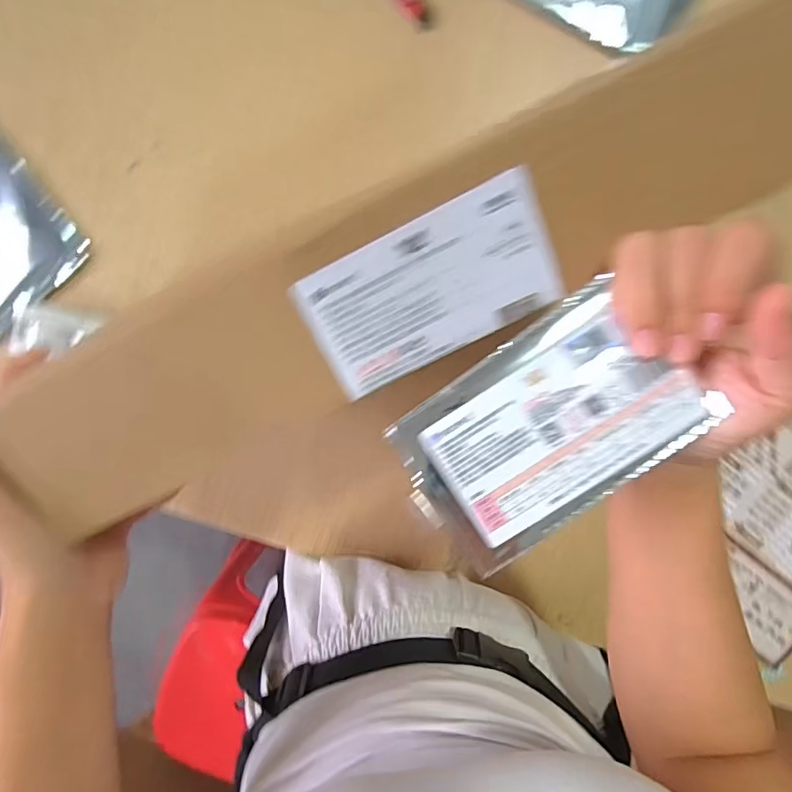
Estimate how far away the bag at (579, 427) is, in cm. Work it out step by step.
Edges: (457, 546), (695, 373)
Actual size ≈ 11.9 cm
Apparent size = √((695 − 457)² + (546 − 373)²) = 294 px
Focal length ≈ 530 px
Depth = focal length × actual size / apparent size = 530 × 11.9 / 294 = 21.5 cm
